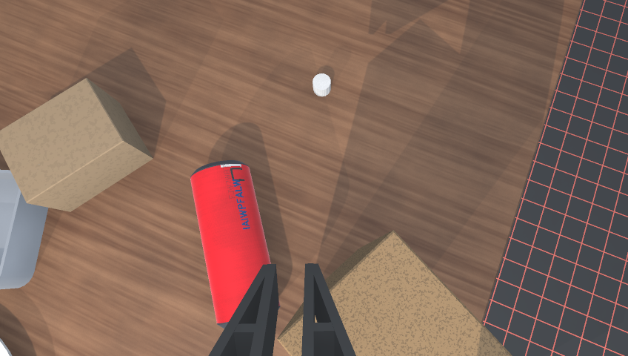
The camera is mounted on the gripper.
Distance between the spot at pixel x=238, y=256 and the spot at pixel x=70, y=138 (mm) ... 181
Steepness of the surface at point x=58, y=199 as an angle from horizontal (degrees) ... 90
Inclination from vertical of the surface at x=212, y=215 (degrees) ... 73
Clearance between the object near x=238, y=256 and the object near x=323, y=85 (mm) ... 103
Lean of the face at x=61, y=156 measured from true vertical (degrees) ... 90
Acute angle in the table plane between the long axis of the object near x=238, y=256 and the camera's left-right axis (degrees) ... 76
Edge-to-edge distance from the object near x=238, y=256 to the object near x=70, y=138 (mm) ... 59
